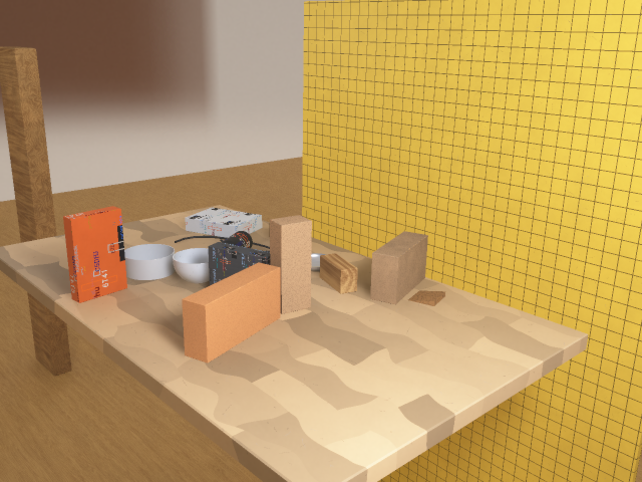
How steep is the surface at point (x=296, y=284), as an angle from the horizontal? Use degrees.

About 90 degrees.

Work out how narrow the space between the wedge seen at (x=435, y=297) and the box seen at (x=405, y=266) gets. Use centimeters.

About 1.0 cm.

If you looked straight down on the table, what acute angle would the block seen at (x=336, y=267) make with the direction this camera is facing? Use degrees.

About 25 degrees.

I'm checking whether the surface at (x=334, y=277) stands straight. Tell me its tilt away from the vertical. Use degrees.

About 0 degrees.

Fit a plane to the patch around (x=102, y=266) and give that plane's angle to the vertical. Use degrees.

About 0 degrees.

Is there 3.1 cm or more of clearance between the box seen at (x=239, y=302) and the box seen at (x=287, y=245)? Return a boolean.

False

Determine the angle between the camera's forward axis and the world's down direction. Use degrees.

About 72 degrees.

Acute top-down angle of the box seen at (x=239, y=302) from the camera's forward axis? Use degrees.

About 31 degrees.

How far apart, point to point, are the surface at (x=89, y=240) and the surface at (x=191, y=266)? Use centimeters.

About 18.5 cm.

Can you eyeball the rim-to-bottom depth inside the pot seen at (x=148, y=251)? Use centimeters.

About 3.5 cm.

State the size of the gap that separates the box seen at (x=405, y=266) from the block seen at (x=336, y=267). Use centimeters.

About 3.7 cm.

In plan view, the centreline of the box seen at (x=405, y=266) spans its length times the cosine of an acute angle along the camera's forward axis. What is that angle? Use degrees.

About 28 degrees.

